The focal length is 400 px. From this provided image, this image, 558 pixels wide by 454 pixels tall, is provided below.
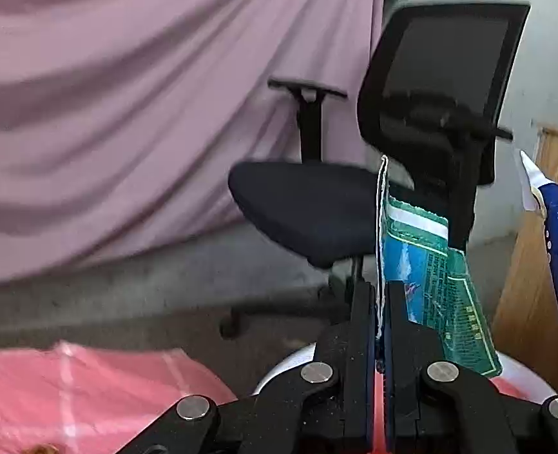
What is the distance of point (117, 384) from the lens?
0.948 ft

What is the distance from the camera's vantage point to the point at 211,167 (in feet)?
3.30

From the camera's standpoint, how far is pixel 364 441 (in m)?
0.07

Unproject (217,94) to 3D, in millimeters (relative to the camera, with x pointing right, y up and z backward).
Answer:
(-165, 326, -955)

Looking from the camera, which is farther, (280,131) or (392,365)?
(280,131)

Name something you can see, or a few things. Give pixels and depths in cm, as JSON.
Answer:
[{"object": "green wrapper", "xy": [432, 280], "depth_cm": 12.8}, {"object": "pink table", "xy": [81, 377], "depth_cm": 28.5}]

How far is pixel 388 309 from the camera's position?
0.10 meters

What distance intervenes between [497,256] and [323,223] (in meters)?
1.39

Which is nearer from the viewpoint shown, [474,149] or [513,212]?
[474,149]

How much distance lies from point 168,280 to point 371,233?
738 mm

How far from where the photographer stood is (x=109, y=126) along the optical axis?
0.87 metres

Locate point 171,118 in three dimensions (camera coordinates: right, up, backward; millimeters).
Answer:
(-277, 258, -939)

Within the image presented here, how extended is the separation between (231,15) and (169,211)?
0.52 metres

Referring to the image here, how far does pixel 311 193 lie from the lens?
0.76 m

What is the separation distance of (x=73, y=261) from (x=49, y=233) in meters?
0.09

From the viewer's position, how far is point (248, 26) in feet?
3.07

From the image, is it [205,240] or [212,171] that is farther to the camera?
[205,240]

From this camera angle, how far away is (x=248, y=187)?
812mm
